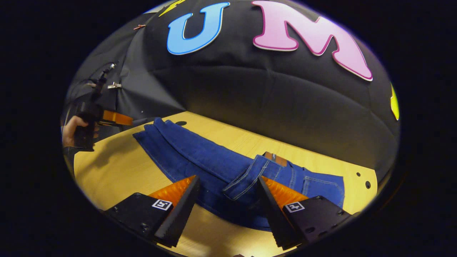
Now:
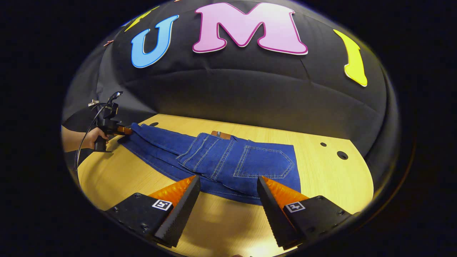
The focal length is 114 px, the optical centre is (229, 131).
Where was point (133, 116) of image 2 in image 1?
[155, 109]
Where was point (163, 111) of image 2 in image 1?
[193, 109]
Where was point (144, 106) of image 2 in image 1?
[172, 100]
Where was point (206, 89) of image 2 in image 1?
[260, 94]
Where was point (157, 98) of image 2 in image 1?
[189, 93]
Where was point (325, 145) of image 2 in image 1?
[359, 175]
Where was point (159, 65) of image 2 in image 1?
[202, 54]
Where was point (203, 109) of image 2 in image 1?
[248, 118]
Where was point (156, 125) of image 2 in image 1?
[184, 124]
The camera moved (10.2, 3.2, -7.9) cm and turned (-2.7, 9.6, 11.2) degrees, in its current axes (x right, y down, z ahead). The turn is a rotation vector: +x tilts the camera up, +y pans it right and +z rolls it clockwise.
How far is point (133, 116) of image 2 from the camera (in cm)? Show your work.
In image 1: (155, 109)
Lens distortion: too large to triangulate
Estimated depth ≈ 63.2 cm
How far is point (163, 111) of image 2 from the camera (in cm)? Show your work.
In image 1: (193, 109)
Lens distortion: too large to triangulate
Estimated depth ≈ 59.7 cm
